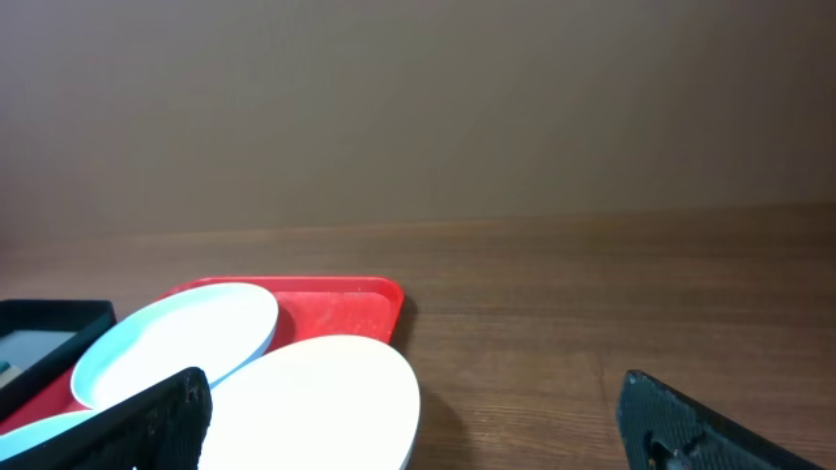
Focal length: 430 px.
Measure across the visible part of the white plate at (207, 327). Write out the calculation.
True size ≈ 17.8 cm
Edge pixels: (77, 364), (276, 320)
Size in the image = √((276 − 77)² + (364 − 320)²) = 204 px
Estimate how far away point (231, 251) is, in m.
0.621
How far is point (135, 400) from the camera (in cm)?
7.4
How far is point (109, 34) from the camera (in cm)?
59.1
